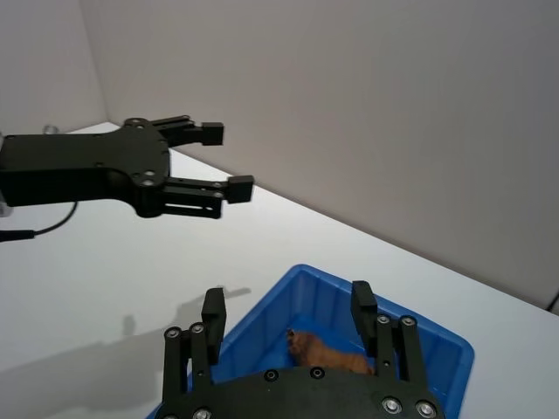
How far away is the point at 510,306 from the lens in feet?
1.324

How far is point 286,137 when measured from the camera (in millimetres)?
555

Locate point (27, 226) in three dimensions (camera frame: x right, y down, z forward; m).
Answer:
(-0.397, 0.026, 0.542)

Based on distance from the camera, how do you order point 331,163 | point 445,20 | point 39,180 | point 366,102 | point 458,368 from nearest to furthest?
1. point 39,180
2. point 458,368
3. point 445,20
4. point 366,102
5. point 331,163

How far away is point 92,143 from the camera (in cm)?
22.1

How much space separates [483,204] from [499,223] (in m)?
0.028

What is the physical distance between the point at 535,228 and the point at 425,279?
13.4 cm

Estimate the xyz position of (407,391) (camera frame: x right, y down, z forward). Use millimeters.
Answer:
(40, 55, 104)

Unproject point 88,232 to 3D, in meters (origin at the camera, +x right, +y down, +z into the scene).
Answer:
(-0.286, 0.034, 0.518)

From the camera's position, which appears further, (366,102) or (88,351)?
(366,102)

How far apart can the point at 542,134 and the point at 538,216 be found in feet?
0.303

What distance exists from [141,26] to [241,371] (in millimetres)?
640

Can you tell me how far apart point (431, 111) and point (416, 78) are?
43 millimetres

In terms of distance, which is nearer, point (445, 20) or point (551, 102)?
point (551, 102)

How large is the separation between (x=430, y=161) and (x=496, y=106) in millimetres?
93

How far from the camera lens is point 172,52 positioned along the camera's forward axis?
2.056ft

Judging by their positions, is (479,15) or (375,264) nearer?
(479,15)

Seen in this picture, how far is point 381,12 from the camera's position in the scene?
1.275 ft

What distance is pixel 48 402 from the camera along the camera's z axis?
31.4 centimetres

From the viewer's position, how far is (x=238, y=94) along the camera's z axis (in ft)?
1.897

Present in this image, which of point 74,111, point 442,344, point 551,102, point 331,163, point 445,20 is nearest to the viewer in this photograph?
point 442,344

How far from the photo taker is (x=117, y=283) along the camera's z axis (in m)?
0.437

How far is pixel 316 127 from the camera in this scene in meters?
0.512
